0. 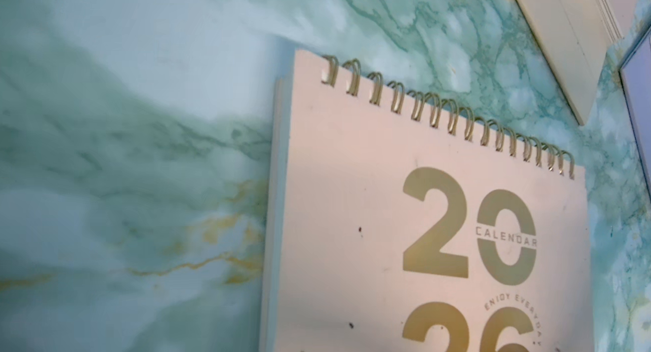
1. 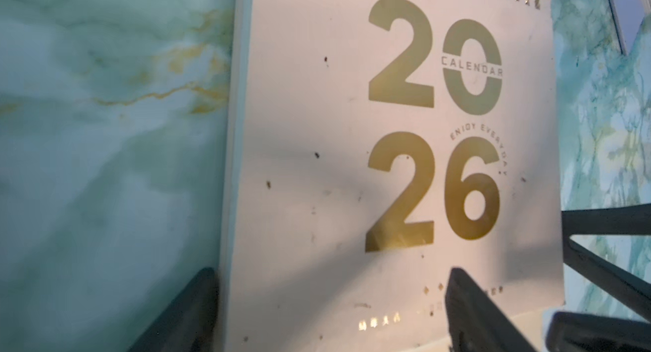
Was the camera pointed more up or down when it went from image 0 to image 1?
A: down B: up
A
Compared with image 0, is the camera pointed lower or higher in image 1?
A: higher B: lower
B
